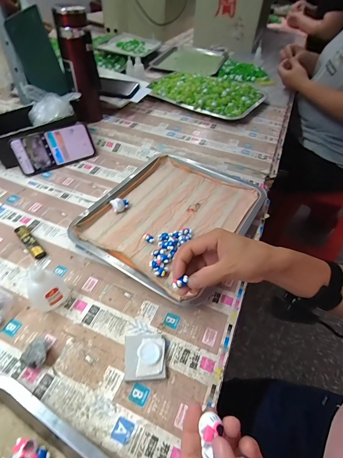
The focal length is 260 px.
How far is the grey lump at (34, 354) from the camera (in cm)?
31.6
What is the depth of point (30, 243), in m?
0.431
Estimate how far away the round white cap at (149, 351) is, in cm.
32.0
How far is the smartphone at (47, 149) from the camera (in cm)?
57.8
